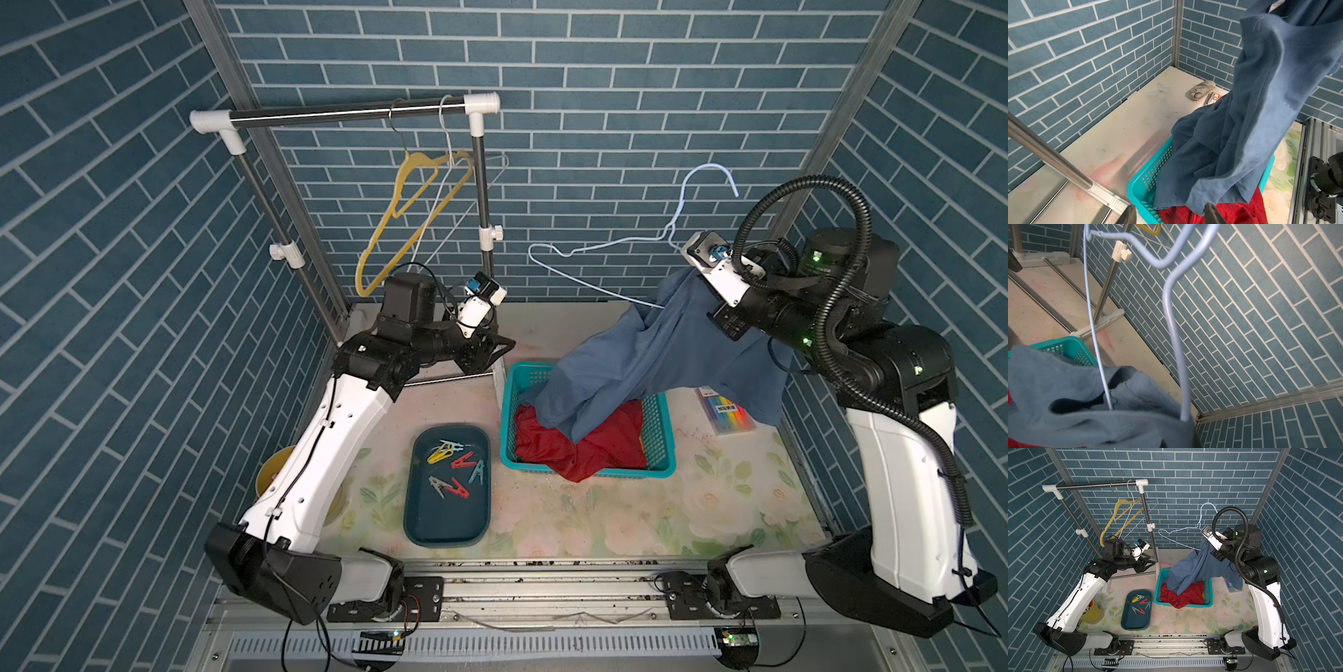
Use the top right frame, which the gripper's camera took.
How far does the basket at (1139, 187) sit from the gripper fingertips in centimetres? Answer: 28.6 cm
